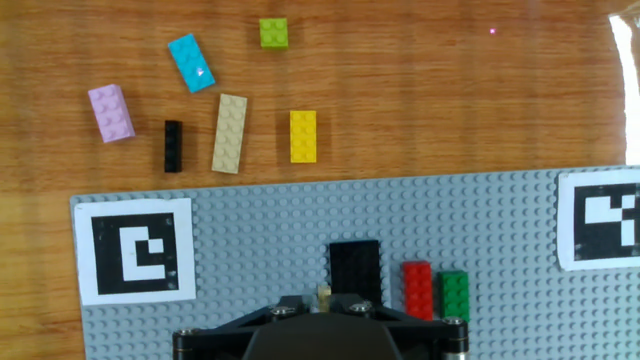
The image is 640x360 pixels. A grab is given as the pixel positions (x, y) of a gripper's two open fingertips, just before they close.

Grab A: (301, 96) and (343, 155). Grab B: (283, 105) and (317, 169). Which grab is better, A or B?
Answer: B

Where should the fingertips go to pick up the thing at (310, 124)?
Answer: [[274, 136], [331, 136]]

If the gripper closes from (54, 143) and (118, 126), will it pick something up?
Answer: No

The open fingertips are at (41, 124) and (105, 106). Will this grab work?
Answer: No

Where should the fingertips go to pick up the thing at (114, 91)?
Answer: [[82, 122], [146, 106]]

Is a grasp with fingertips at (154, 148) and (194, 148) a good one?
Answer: Yes

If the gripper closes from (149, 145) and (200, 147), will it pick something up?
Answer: Yes

